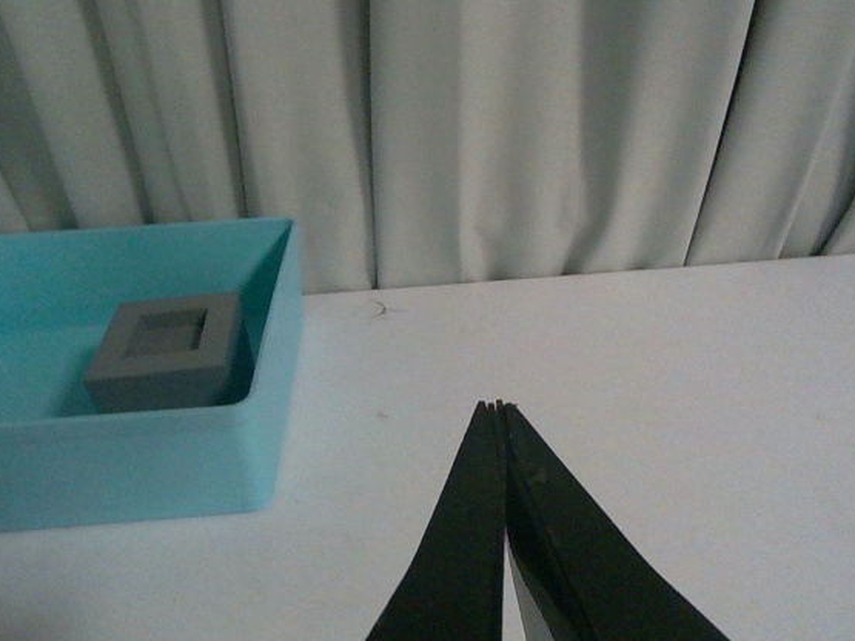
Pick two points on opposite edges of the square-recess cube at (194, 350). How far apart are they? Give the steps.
True span ≈ 10.5 cm
Edges: (94, 359), (249, 346)
Span in the image = √((249 - 94)² + (359 - 346)²) = 156 px
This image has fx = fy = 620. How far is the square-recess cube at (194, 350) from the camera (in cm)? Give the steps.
Distance = focal length · true span / span in the image = 620 · 10.5 / 156 = 41.7 cm
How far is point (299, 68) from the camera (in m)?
0.49
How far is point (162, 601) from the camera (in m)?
0.36
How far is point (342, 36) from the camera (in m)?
0.49
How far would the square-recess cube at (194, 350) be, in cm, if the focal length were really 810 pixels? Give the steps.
Distance = focal length · true span / span in the image = 810 · 10.5 / 156 = 54.5 cm
